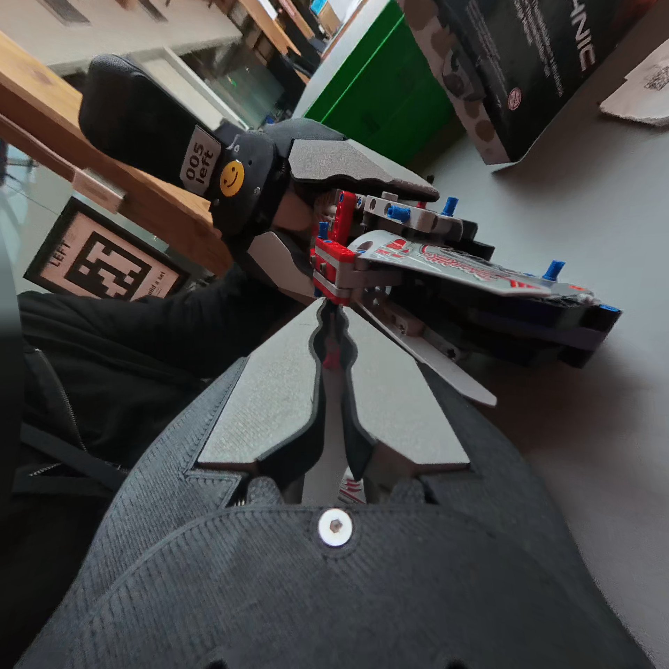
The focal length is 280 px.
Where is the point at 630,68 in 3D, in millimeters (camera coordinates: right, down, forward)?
(184, -165, 174)

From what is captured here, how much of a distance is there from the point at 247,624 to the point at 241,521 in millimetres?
14

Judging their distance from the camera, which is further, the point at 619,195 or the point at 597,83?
the point at 597,83

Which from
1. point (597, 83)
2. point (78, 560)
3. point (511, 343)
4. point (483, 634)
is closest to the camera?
point (483, 634)

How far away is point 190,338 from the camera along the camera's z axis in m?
0.42

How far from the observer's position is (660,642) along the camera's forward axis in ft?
0.25

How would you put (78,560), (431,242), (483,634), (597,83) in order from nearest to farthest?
(483,634)
(431,242)
(597,83)
(78,560)

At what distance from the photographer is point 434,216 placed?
0.12 m

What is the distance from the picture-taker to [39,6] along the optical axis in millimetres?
2714

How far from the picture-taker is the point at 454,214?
230 millimetres

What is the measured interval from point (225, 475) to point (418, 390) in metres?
0.06

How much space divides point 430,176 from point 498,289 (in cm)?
22.7

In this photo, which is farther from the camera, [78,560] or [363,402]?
[78,560]

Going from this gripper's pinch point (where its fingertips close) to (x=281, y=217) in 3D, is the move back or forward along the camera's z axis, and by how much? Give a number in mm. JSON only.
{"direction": "forward", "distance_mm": 58}

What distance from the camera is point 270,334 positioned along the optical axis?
0.40 metres

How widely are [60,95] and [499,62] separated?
1.15m

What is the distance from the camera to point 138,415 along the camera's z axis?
1.126 feet

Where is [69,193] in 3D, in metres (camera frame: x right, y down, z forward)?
(-2.495, -1.322, 2.639)

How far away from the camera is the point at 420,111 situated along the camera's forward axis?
294mm

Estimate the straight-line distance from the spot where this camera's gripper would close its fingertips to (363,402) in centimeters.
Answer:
8.1

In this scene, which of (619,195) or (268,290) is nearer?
(619,195)

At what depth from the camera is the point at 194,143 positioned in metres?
0.18

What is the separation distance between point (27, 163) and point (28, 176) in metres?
0.14

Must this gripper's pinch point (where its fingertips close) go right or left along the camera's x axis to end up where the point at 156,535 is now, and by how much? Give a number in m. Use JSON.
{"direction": "left", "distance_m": 0.032}

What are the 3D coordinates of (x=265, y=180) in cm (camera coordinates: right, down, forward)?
(-4.7, -10.4, 19.0)

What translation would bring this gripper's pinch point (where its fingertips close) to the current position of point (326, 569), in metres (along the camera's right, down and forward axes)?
(-0.001, 0.051, -0.108)

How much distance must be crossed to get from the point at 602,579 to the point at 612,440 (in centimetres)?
4.4
